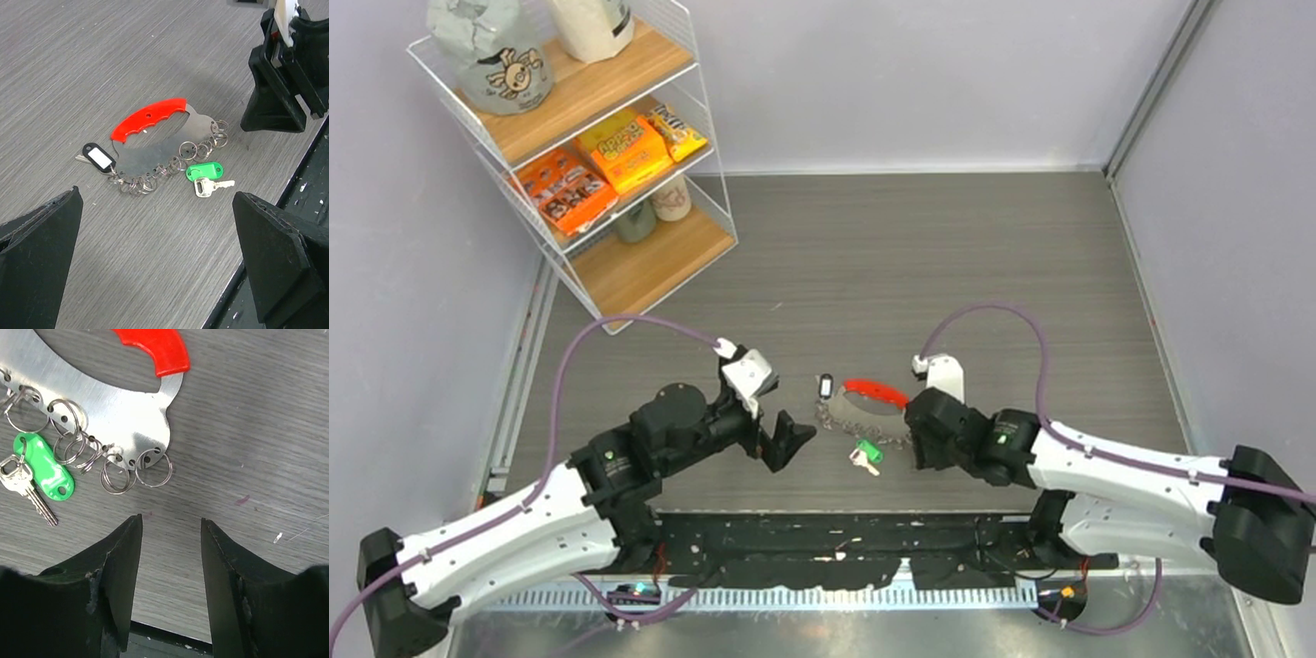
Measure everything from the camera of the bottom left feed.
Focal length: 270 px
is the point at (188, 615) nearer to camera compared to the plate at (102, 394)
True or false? false
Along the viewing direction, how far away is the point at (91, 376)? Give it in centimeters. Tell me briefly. Measured from the camera, the point at (91, 376) is 15.8cm away.
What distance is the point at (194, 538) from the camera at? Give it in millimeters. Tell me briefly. The range from the camera to the point at (194, 538) is 177mm.
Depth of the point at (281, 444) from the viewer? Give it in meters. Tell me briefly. The camera sees the point at (281, 444) at a depth of 0.156m.
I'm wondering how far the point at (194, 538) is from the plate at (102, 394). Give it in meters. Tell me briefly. The real-world distance between the plate at (102, 394) and the point at (194, 538) is approximately 0.106m.
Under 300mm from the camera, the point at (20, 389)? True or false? true
